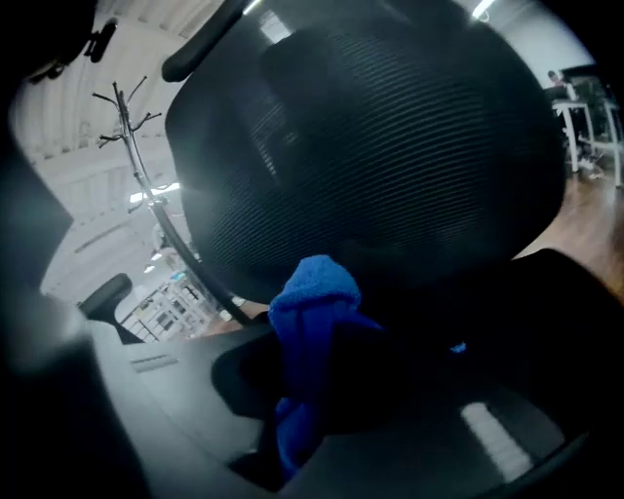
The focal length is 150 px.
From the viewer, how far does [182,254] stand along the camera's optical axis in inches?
17.03

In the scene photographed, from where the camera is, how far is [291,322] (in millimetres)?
81

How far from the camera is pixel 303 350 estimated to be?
0.254 ft

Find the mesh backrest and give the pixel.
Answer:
(370, 136)

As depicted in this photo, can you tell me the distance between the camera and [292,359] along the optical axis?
0.077m

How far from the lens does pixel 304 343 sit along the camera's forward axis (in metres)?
0.078

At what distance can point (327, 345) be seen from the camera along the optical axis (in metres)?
0.078

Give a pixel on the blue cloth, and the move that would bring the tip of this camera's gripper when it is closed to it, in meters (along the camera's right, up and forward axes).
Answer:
(315, 322), offset (0.008, 0.009, -0.025)
